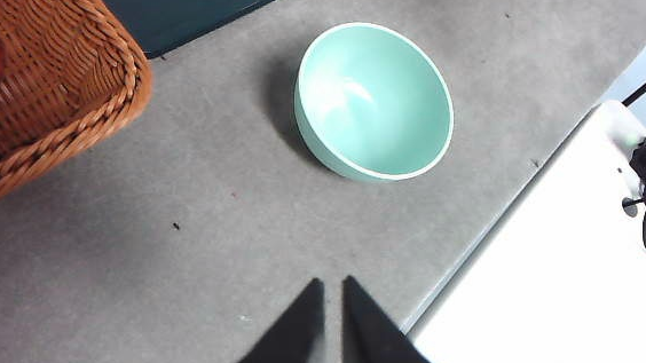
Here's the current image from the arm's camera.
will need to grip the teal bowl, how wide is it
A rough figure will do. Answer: Approx. 12 cm.
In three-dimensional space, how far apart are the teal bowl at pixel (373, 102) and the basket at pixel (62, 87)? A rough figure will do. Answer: Approx. 22 cm.
